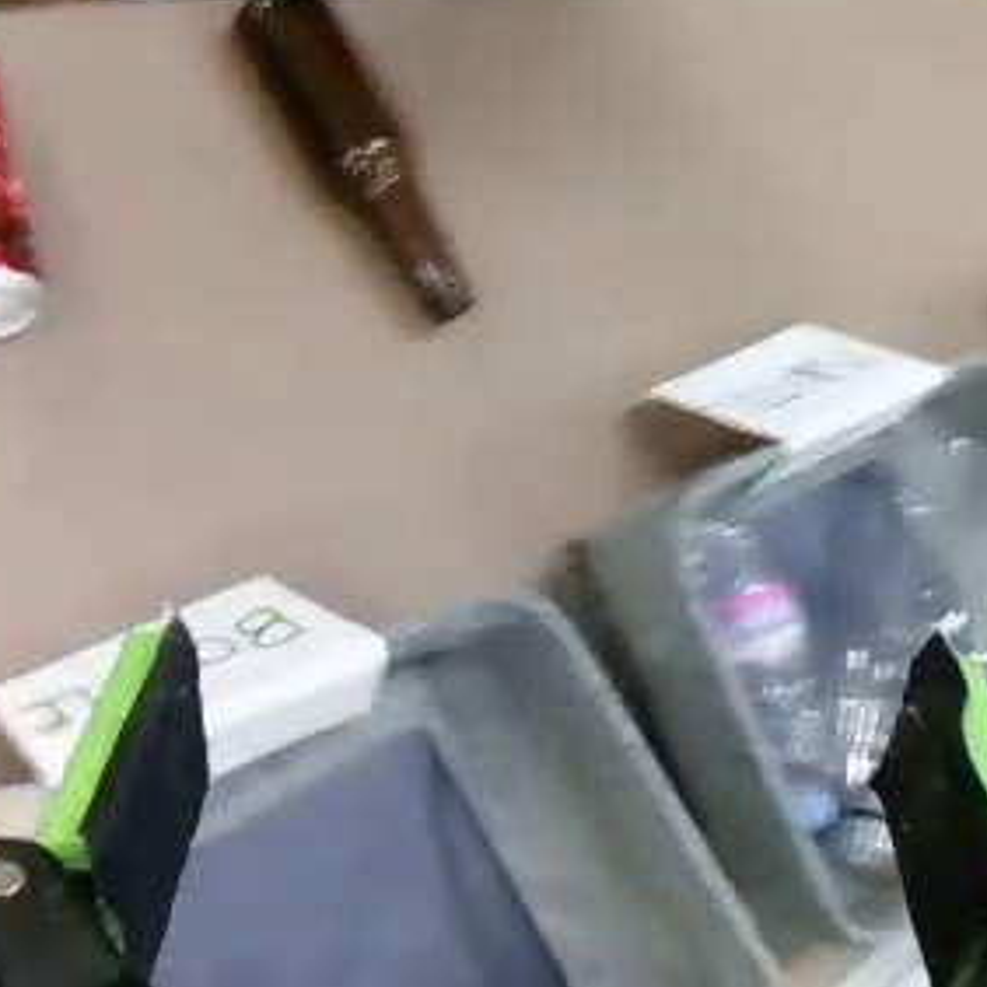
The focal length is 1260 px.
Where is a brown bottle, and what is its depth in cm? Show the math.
Pixel: (334, 106)
Endpoints: (320, 176), (402, 129)
Apparent size = √((402 − 320)² + (176 − 129)²) = 95 px
Physical size ≈ 4.2 cm
Depth = focal length × physical size ÷ apparent size = 1260 × 4.2 ÷ 95 = 55.7 cm
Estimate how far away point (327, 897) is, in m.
0.453
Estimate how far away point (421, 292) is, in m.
0.551
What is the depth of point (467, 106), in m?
0.625
